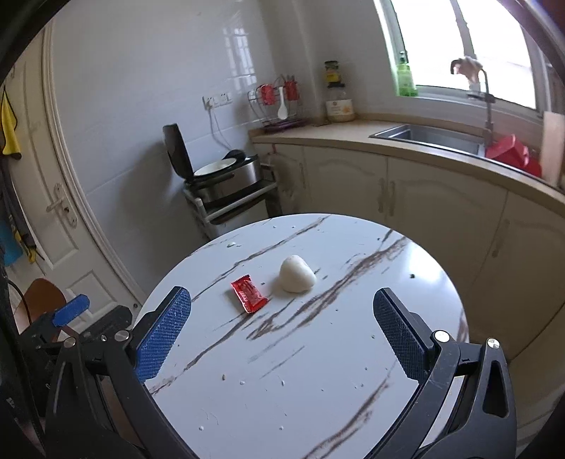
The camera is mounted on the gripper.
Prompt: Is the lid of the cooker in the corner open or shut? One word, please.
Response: Open

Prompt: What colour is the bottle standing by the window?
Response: The bottle is green.

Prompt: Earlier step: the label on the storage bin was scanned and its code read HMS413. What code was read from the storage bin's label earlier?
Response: The code read from the storage bin's label was HMS413.

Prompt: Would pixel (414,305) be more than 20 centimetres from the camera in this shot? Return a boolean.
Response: true

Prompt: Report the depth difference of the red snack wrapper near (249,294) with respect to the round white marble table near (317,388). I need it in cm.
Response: 14.9 centimetres

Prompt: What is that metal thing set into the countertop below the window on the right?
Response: It is a kitchen sink.

